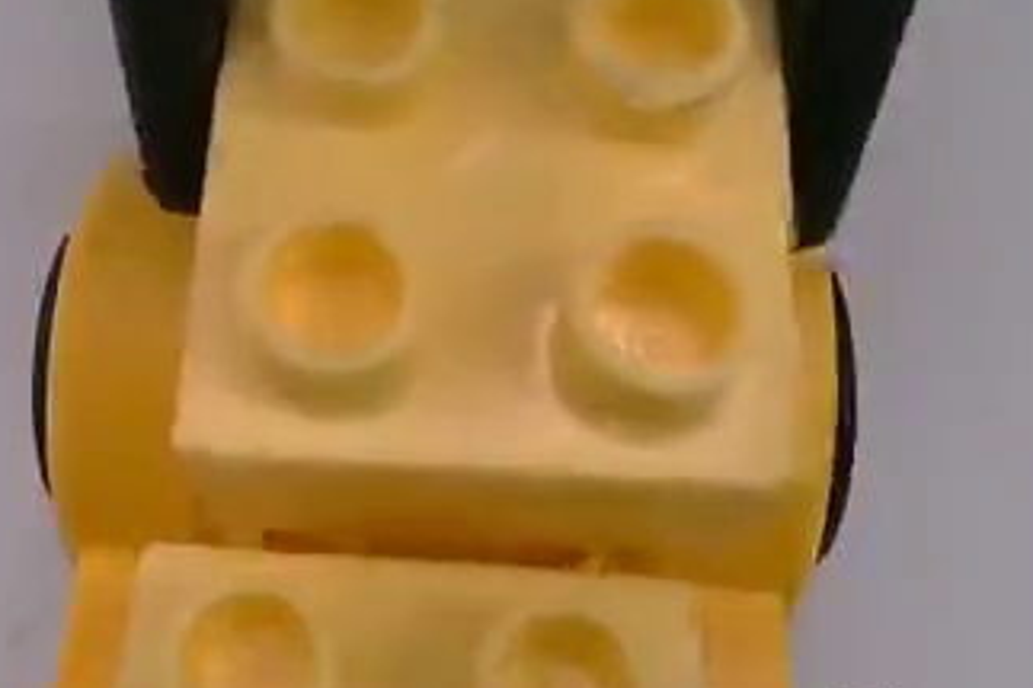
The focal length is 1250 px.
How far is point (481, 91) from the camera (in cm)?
7.2
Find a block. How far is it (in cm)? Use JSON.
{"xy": [487, 308], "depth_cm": 6.8}
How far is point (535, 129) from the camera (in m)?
0.07
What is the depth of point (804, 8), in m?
0.07
